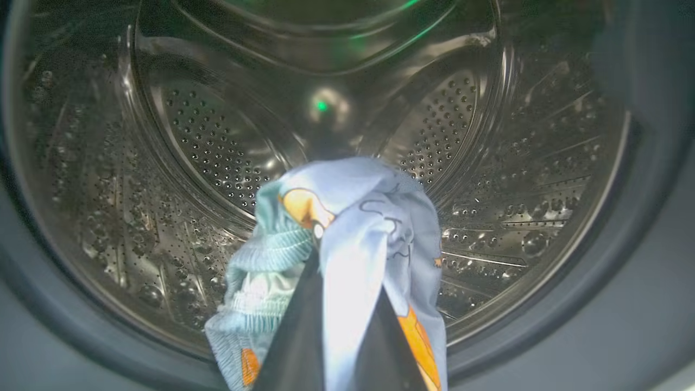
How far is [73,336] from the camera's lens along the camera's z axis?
5.56 inches

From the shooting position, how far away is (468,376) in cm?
18.7

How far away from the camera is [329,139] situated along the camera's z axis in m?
0.37

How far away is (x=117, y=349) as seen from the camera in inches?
6.35

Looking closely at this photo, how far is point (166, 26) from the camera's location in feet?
0.81

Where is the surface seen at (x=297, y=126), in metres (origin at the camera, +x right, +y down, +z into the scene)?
(-0.064, -0.079, 0.354)

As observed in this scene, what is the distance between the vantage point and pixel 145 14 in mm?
232

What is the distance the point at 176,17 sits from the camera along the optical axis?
244mm

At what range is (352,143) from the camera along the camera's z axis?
0.38 m

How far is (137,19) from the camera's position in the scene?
232 mm
